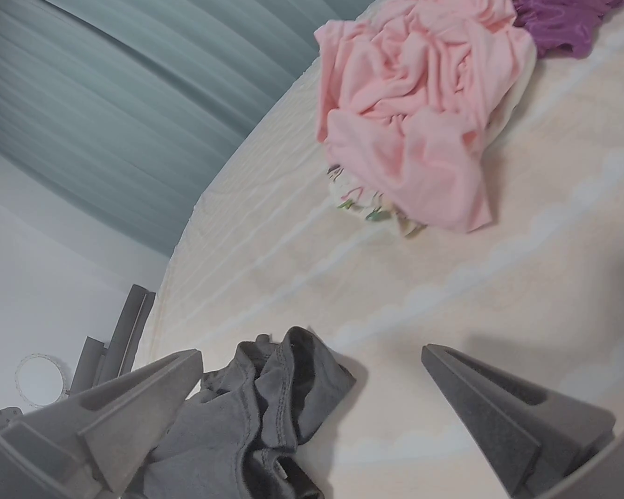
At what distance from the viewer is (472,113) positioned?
0.112 m

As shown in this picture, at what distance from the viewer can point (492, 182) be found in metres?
0.134

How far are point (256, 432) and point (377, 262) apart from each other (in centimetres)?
15.7

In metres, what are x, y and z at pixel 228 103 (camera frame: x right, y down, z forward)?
(-0.509, -0.883, 1.268)

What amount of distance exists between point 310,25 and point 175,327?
1446mm

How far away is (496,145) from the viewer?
138 millimetres

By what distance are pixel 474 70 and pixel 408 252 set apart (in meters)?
0.127

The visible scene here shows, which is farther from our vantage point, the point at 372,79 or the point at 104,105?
the point at 104,105

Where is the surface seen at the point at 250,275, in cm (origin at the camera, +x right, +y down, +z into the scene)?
(-8.8, 3.9, 34.2)

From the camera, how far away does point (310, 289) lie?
0.228m

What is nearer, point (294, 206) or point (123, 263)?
point (294, 206)

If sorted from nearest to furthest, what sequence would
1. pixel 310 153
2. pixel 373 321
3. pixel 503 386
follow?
pixel 503 386
pixel 373 321
pixel 310 153

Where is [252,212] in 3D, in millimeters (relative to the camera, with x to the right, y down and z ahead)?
(-117, -71, 464)

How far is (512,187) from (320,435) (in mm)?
203

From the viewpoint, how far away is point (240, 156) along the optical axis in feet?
3.153

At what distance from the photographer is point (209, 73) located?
111.4cm

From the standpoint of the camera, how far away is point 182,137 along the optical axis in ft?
4.658

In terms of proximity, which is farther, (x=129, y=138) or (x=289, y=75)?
(x=129, y=138)

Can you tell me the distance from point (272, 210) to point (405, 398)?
1.083 ft

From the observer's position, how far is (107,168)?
60.43 inches

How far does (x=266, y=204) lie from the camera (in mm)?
421

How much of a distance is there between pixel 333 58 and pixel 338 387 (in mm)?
263

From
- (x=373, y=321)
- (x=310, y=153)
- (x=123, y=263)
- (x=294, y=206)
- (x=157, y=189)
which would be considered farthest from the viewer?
(x=123, y=263)
